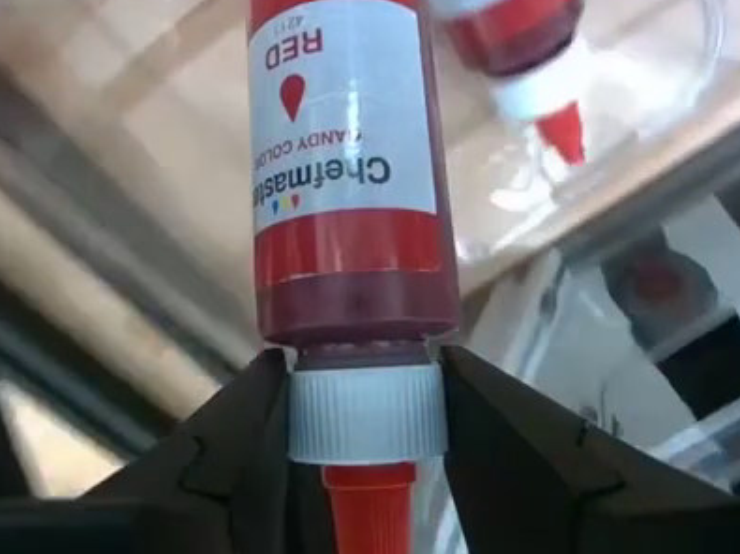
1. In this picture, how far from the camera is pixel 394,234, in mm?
approx. 95 millimetres
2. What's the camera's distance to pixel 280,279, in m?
approx. 0.096 metres
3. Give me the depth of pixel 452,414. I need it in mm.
approx. 95 millimetres
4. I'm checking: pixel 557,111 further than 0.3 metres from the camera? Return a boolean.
false
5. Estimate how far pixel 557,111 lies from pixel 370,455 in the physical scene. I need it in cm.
approx. 13.0 centimetres
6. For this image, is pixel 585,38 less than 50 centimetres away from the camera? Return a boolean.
true
